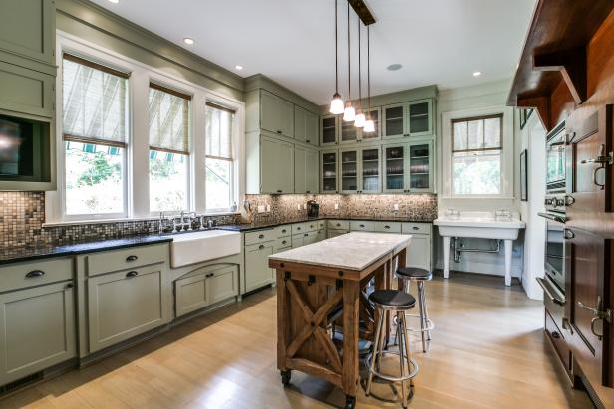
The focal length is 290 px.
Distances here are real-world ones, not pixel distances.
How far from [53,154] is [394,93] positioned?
192 inches

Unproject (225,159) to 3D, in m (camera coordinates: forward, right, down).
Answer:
(4.40, -1.22, -0.67)

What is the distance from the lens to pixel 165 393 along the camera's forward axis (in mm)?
2010

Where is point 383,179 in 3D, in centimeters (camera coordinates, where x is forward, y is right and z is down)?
(543, 141, -46)

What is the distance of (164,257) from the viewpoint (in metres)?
2.84

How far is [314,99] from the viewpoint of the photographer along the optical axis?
219 inches

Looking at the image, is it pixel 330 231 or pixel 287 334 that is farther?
pixel 330 231

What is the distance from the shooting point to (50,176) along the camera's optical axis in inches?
91.7

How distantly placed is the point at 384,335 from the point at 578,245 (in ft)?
4.87

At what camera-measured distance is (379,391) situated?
2020mm

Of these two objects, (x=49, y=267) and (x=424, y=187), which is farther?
(x=424, y=187)

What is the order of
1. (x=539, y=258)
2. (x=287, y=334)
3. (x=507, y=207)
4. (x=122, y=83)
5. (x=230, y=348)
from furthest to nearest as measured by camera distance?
(x=507, y=207) → (x=539, y=258) → (x=122, y=83) → (x=230, y=348) → (x=287, y=334)

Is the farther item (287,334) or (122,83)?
(122,83)

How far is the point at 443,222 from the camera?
4645 millimetres

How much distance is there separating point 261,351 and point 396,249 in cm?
147

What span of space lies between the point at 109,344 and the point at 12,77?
7.07 ft

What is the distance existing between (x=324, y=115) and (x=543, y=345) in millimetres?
4927

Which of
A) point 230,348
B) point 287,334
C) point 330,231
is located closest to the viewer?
point 287,334

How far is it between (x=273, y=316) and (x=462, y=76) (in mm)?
4418

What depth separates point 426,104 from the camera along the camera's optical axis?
196 inches

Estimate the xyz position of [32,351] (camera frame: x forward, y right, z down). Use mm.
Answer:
(2039, -1906, 1024)

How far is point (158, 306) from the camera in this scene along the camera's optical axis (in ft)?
9.22

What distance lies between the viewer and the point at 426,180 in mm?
5070
